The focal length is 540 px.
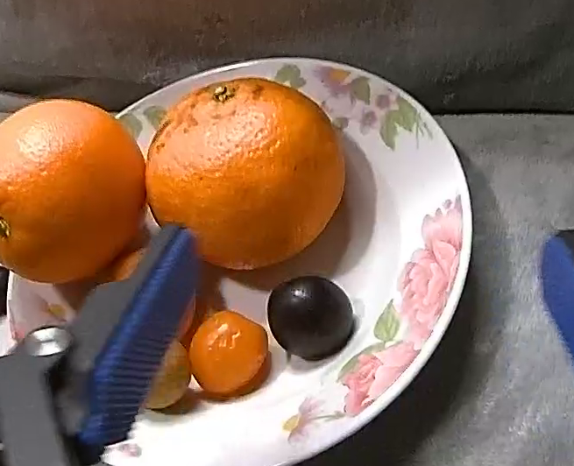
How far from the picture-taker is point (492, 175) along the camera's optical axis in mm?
203

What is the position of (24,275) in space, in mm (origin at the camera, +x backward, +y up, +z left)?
(-175, -20, 92)

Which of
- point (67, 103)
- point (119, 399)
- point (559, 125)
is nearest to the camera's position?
point (119, 399)

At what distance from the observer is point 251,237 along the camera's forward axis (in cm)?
17.5

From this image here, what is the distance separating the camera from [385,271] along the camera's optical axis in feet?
0.593

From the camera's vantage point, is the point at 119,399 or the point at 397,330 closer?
the point at 119,399

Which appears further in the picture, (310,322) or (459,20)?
(459,20)

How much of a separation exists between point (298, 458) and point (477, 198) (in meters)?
0.121

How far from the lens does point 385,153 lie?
20.1 centimetres

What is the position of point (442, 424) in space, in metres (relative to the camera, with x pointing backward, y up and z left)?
(-0.158, -0.062, -0.045)

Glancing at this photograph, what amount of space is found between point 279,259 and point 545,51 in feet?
0.429

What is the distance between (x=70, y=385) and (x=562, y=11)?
7.69 inches

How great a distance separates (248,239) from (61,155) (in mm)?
66

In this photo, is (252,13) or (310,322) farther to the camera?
(252,13)

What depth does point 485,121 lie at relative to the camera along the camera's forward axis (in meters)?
0.220

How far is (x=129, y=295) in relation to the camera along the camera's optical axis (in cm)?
9.3

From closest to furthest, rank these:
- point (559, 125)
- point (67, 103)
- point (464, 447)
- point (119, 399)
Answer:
1. point (119, 399)
2. point (464, 447)
3. point (67, 103)
4. point (559, 125)

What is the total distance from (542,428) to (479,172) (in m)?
0.107

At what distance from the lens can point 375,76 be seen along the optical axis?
20.8 cm

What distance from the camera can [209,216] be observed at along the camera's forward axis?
17.2cm

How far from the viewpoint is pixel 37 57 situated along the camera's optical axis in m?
0.276

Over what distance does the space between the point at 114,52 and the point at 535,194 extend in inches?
8.24

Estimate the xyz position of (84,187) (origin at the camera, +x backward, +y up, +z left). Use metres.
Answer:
(-0.165, 0.011, 0.065)
